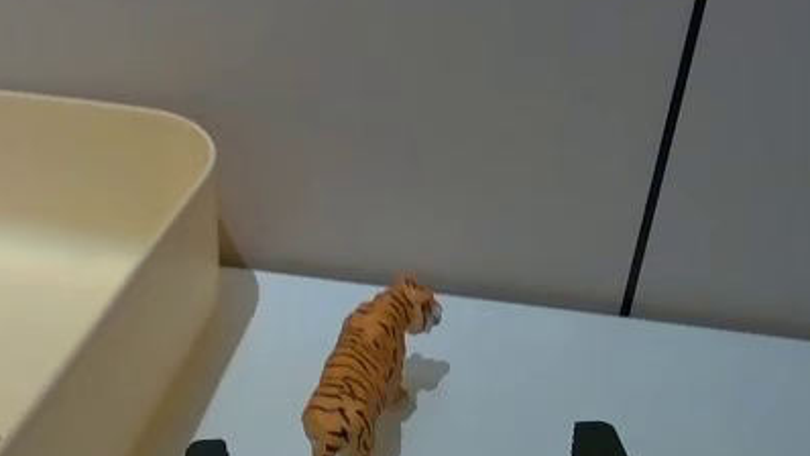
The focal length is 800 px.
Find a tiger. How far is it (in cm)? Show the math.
Position in the image: (359, 375)
Endpoints: (301, 416), (373, 445)
Span in pixels = √((373 − 301)² + (445 − 416)²) = 78 px
Physical span ≈ 2.6 cm
Depth = focal length × physical span ÷ span in pixels = 800 × 2.6 ÷ 78 = 26.7 cm
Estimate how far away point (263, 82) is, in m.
0.361
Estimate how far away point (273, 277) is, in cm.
40.9
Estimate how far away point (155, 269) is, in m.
0.286
